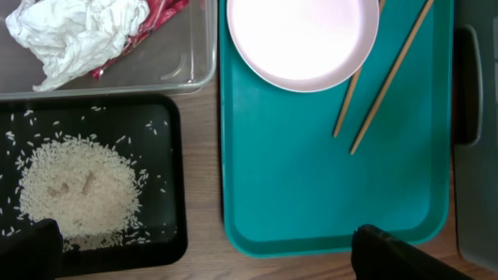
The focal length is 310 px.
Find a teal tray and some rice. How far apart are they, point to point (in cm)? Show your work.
Teal tray: pixel (306, 192), depth ≈ 38.9 cm
Rice: pixel (91, 204), depth ≈ 35.4 cm
Gap in the image plane ≈ 26.1 cm
Depth gap = 38.9 − 35.4 = 3.5 cm
Distance = √(gap in the image plane² + depth gap²) = √(26.1² + 3.5²) = 26.3 cm
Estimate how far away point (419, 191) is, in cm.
40.9
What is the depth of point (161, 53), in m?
0.355
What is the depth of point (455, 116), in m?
0.409
